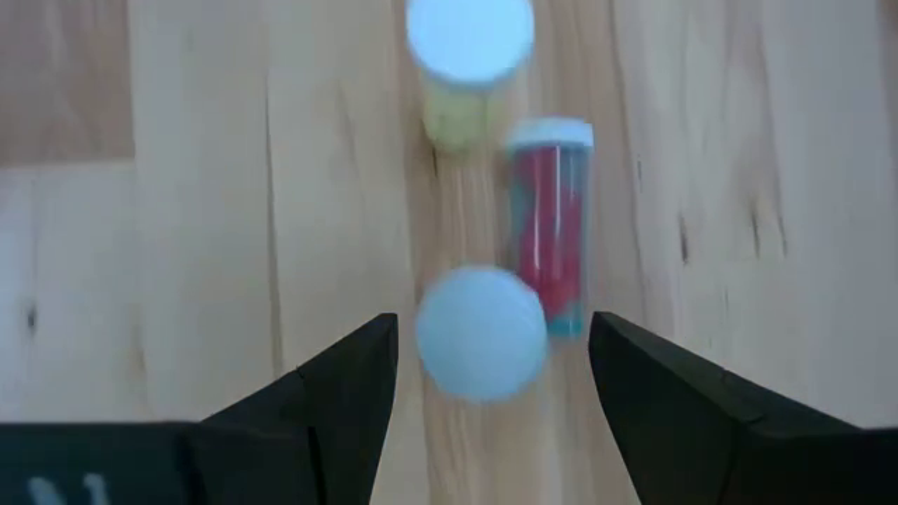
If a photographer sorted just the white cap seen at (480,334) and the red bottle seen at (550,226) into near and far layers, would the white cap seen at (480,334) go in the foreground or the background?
the foreground
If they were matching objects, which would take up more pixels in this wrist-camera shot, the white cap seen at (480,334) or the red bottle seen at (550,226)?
the white cap
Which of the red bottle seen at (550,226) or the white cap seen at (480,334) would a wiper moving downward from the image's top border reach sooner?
the red bottle
